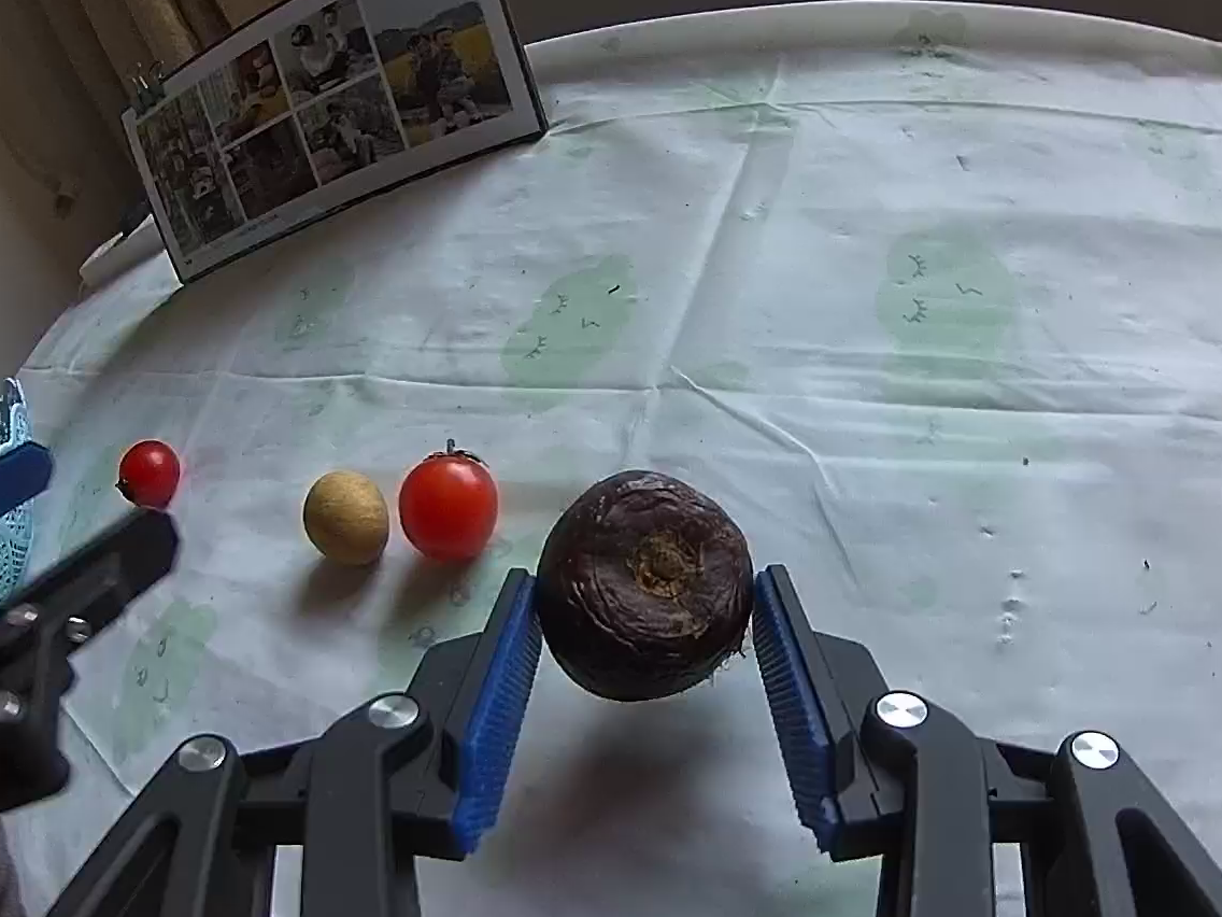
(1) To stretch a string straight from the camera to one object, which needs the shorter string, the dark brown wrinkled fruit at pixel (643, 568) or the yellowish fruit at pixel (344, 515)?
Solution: the dark brown wrinkled fruit
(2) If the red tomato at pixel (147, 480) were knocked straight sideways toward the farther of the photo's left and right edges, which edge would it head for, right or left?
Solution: right
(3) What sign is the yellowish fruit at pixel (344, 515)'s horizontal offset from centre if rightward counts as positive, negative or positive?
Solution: negative
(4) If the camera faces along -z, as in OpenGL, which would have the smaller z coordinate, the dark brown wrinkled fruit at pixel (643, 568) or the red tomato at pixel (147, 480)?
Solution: the red tomato
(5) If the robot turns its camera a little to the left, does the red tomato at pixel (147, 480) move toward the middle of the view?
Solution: yes
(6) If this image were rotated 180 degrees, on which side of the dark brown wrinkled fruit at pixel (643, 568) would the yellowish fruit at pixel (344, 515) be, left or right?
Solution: right
